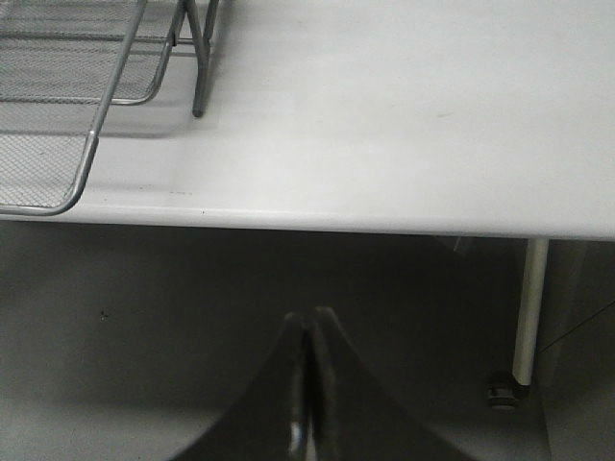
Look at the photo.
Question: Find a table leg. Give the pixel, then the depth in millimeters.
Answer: <528, 307>, 914 mm

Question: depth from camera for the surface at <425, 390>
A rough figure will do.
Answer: 1052 mm.

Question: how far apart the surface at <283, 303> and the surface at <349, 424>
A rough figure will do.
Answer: 1100 mm.

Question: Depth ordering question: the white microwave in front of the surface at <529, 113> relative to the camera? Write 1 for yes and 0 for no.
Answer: This photo doesn't show any white microwave.

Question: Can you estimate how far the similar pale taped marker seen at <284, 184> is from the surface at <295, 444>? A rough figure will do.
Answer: I can't see the similar pale taped marker here.

